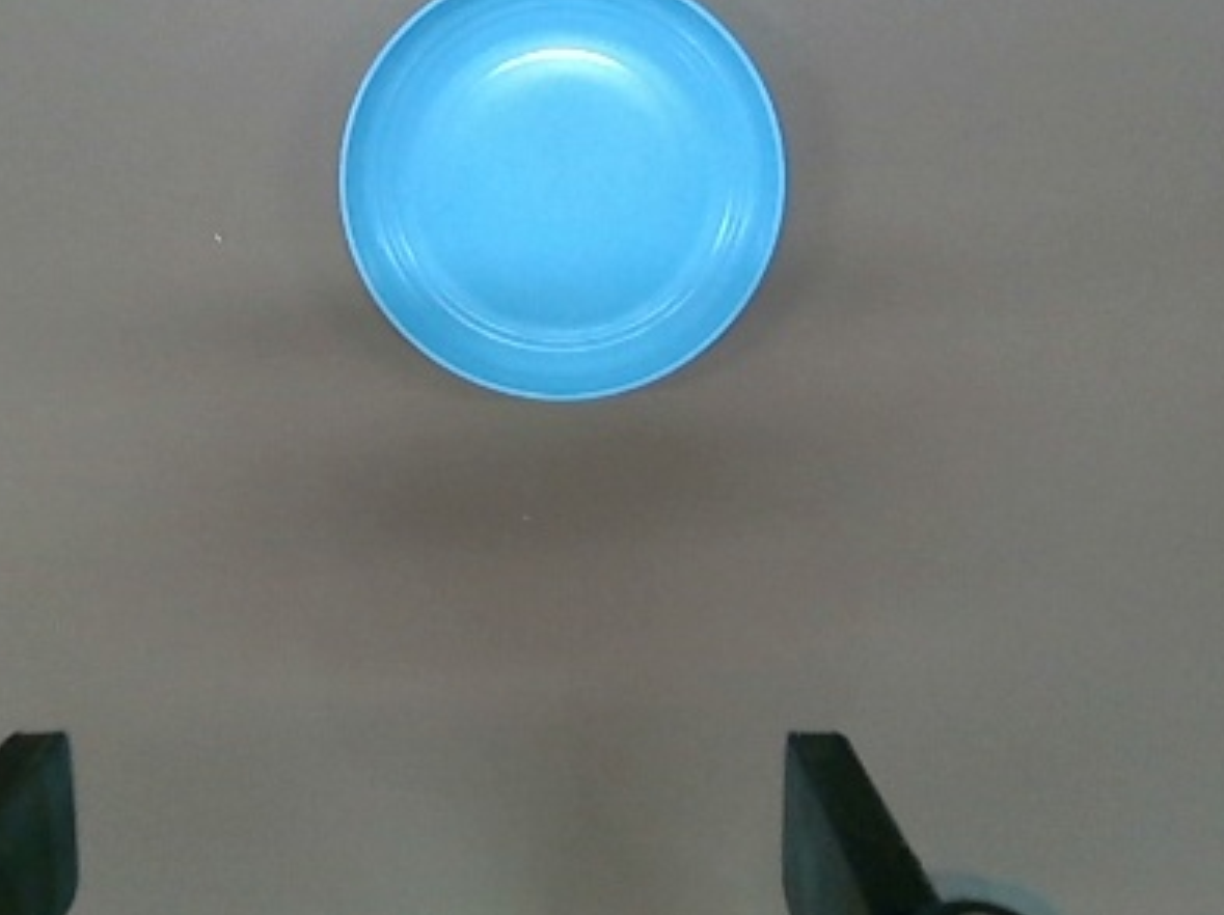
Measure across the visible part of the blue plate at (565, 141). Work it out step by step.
Actual size ~ 19.6 cm
Edges: (344, 178), (783, 178)
Apparent size = 783 - 344 = 439 px
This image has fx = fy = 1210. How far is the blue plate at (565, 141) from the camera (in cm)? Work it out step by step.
Depth = focal length * actual size / apparent size = 1210 * 19.6 / 439 = 54.0 cm
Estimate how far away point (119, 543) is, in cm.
60.9
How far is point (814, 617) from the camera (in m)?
0.606
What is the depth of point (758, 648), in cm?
61.0
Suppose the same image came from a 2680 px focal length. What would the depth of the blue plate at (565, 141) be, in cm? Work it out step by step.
Depth = focal length * actual size / apparent size = 2680 * 19.6 / 439 = 119.7 cm
